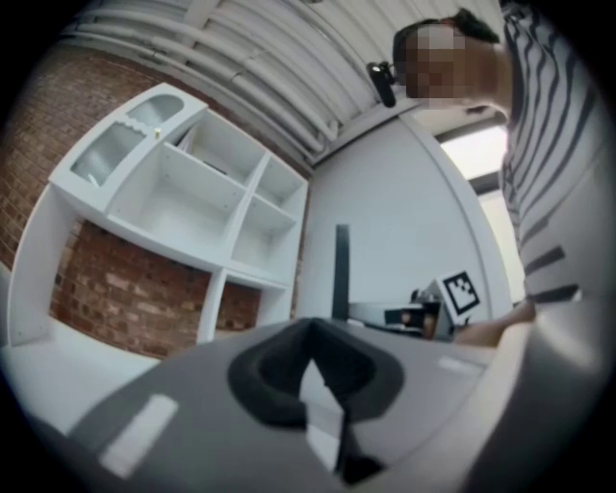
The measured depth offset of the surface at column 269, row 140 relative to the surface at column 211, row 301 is seventy-four centimetres.
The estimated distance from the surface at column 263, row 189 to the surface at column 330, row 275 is seventy-two centimetres.
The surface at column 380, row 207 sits eighty-three centimetres from the camera.
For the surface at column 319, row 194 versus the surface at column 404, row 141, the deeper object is the surface at column 319, row 194.
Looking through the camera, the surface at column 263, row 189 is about ninety centimetres away.
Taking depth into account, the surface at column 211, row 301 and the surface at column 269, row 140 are one hundred forty-one centimetres apart.
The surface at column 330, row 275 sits ninety centimetres from the camera.
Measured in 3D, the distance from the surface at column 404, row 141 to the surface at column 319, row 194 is eighty-seven centimetres.
